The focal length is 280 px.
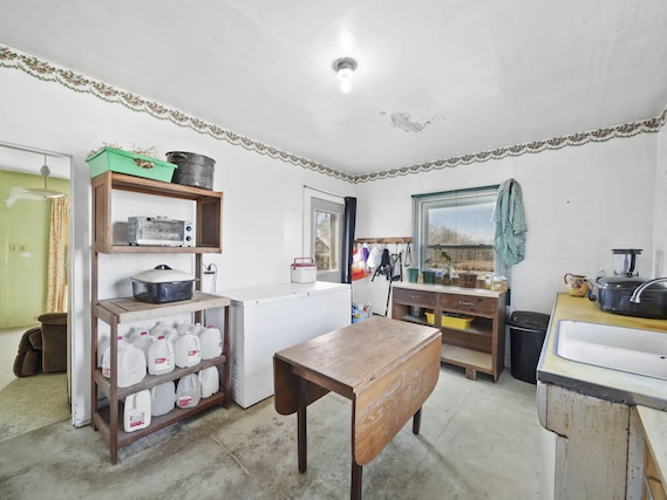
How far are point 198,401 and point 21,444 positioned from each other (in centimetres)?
101

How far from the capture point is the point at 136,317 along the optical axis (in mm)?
1637

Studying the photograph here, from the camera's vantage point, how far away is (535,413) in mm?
2156

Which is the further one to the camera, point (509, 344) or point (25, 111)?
point (509, 344)

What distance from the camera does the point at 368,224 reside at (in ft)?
13.2

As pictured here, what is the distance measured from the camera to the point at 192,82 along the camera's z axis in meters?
1.90

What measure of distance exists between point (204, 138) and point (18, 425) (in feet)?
8.16

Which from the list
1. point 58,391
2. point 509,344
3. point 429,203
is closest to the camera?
point 58,391

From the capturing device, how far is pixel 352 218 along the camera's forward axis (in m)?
4.02

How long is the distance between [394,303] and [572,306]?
1596 millimetres

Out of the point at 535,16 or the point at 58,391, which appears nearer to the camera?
the point at 535,16

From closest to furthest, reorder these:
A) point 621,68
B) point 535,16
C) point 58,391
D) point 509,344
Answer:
point 535,16, point 621,68, point 58,391, point 509,344

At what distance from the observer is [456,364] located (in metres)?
2.78

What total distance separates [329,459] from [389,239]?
2.66 m

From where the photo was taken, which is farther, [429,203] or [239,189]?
[429,203]

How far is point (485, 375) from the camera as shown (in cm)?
274

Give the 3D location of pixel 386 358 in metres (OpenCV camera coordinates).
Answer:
(0.27, 0.56, 1.43)

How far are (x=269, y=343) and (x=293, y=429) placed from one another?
0.63 meters

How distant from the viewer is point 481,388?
253 centimetres

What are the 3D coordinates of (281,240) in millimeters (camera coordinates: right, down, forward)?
(-585, -107, 3188)

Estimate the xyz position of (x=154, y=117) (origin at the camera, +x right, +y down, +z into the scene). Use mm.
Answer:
(-1400, -1035, 2197)

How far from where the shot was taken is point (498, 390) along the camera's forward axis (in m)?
2.49

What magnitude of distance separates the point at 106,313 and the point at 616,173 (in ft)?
13.2
